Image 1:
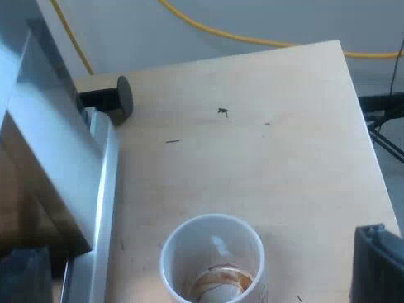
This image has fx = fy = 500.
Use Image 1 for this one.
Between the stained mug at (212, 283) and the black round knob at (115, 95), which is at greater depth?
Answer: black round knob
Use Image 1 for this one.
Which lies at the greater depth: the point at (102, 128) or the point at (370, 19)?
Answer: point at (370, 19)
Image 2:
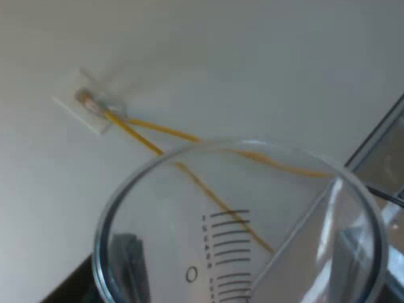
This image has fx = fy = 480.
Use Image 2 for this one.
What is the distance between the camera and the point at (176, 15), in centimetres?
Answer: 101.7
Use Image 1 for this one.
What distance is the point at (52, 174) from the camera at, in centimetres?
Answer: 39.5
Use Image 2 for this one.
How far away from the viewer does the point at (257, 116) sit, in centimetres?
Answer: 107.4
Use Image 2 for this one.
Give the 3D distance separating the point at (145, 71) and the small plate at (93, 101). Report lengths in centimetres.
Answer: 12.4
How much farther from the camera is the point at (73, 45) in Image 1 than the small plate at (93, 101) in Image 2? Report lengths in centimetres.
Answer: 15.9
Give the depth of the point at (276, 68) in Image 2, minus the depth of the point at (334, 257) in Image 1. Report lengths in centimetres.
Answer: 58.7
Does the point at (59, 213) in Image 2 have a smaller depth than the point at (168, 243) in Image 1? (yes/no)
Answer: No.
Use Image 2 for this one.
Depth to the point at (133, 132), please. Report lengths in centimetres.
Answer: 101.1
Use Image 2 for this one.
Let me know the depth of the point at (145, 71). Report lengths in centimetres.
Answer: 102.2
